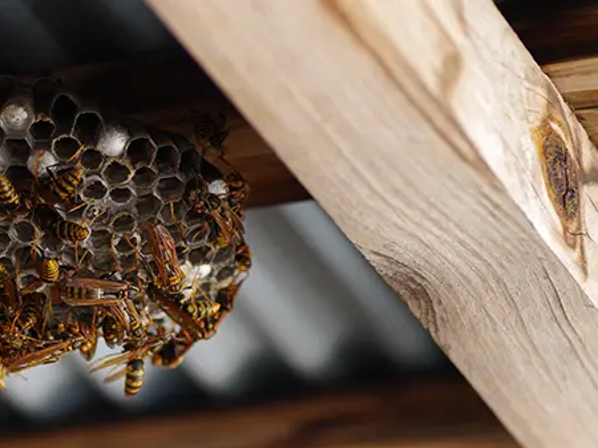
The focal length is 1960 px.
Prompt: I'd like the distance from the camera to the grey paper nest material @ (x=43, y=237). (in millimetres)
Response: 463 mm

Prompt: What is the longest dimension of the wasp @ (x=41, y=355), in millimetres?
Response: 19 mm

